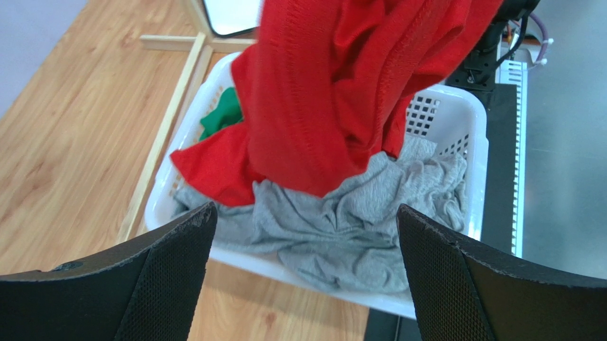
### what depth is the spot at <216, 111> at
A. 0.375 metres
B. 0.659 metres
A

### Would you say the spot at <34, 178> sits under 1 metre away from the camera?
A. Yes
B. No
A

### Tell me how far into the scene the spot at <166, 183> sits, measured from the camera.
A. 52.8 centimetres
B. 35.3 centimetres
B

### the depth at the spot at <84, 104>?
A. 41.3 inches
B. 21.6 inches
B

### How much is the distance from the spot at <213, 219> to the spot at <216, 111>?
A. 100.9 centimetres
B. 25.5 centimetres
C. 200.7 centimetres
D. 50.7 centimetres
B

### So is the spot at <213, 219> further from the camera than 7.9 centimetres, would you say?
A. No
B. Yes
B

